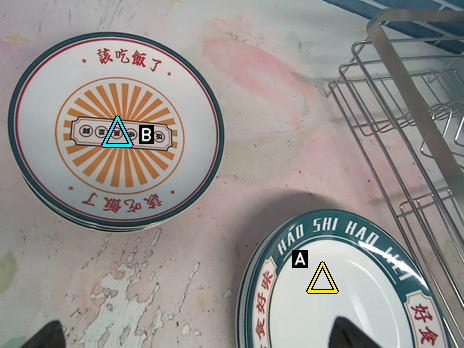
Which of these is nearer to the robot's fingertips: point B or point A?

The closer one is point B.

